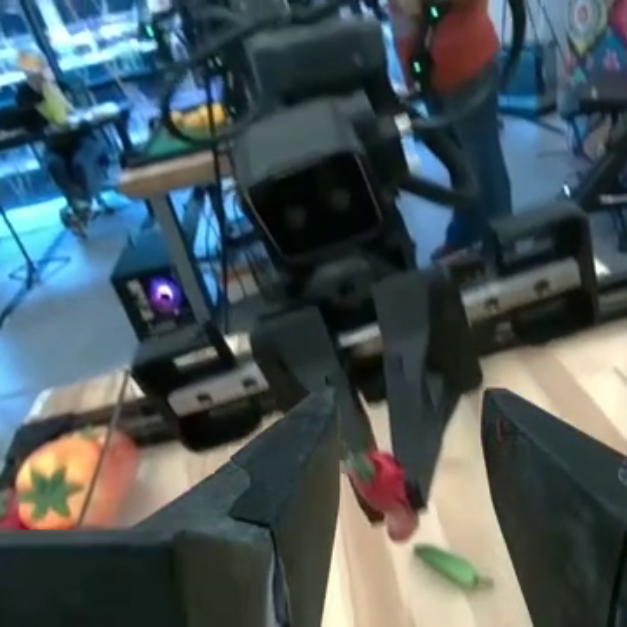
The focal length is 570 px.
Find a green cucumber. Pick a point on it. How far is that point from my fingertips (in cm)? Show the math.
Where the fingertips would meet: at (411, 418), depth ≈ 11.0 cm
Green cucumber: at (448, 565), depth ≈ 40.5 cm
Ahead = object depth − fingertip depth = 40.5 − 11.0 = 29.5 cm
Right of the fingertips ≈ 5.4 cm
Down from the fingertips ≈ 15.8 cm
Distance = √(ahead² + right² + down²) = √(29.5² + 5.4² + 15.8²) = 33.9 cm
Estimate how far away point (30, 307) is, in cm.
318.2
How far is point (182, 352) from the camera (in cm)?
23.4
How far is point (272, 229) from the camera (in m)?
0.214
